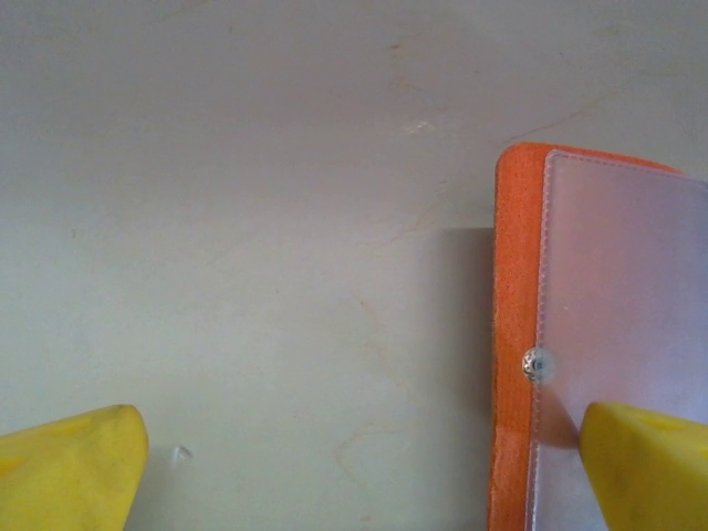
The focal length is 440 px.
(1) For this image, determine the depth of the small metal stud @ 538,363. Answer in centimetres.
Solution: 9.7
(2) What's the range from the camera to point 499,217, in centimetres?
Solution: 10.1
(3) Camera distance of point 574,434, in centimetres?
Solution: 9.8
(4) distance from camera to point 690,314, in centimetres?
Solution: 10.9
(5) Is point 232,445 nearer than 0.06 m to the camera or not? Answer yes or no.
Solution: No.
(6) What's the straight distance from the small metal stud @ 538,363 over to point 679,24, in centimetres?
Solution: 12.3
